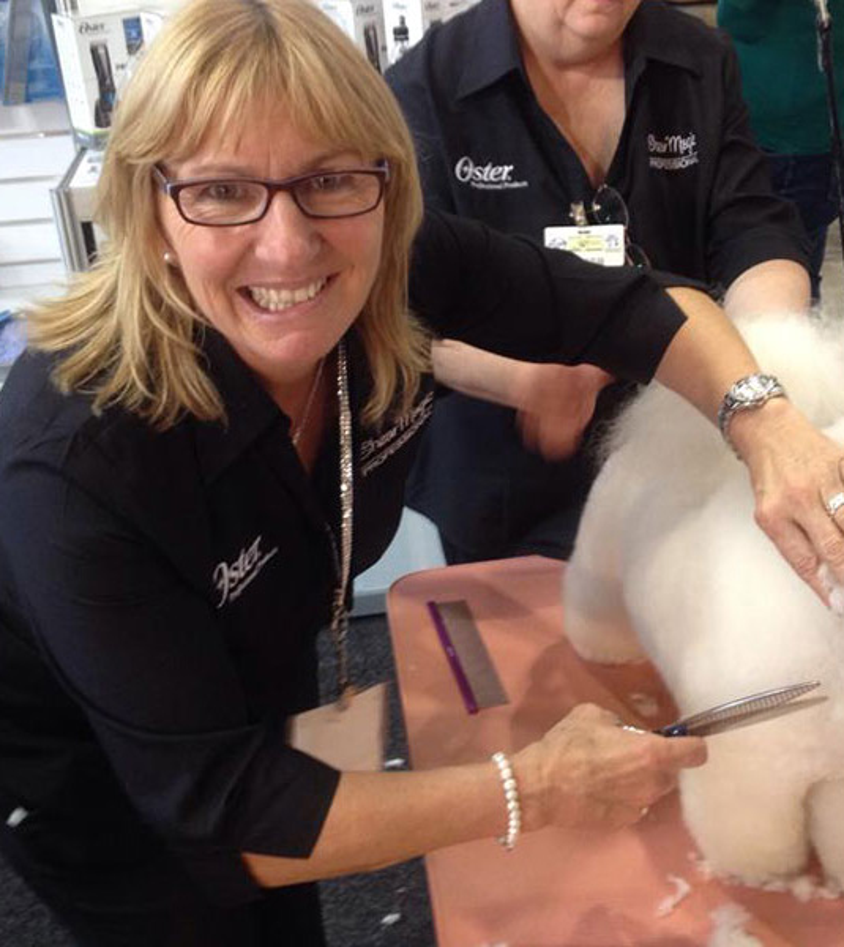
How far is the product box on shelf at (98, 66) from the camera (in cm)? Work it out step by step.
Edge pixels: (98, 13), (98, 139)
Real size ≈ 18.8 cm
Size in the image = 139 − 13 = 126 px
Focal length ≈ 1060 px
Distance = focal length × real size ÷ size in the image = 1060 × 18.8 ÷ 126 = 158.2 cm
